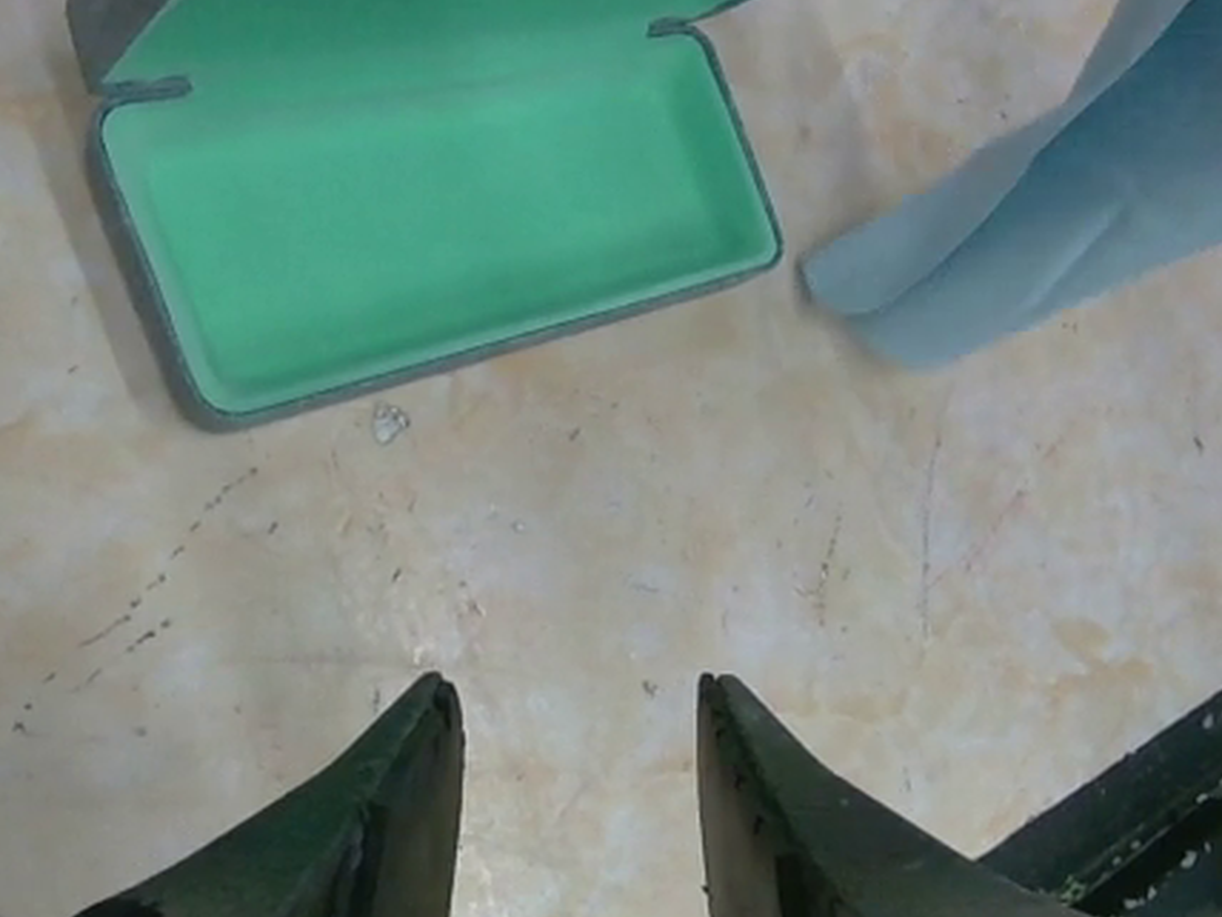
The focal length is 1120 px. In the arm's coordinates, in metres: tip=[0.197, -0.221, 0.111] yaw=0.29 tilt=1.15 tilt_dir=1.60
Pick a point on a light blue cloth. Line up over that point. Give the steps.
Light blue cloth: pixel (1203, 129)
Spot straight below the gripper: (350, 741)
Gap right in the picture ≈ 0.153 m
Gap up in the picture ≈ 0.132 m
Picture right, in the arm's axes = (cos(yaw), sin(yaw)) = (cos(0.29), sin(0.29)) = (0.958, 0.286)
Picture up, in the arm's axes = (-sin(yaw), cos(yaw)) = (-0.286, 0.958)
Move = gap right × picture right + gap up × picture up = 0.153 × (0.958, 0.286) + 0.132 × (-0.286, 0.958) = (0.109, 0.170) m
New position = tip + move = (0.197, -0.221) + (0.109, 0.170) = (0.306, -0.051) m
Length of the move = √(0.109² + 0.170²) = 0.202 m
Already lined up (within 0.02 m)? 0.202 ≥ 0.02, so no
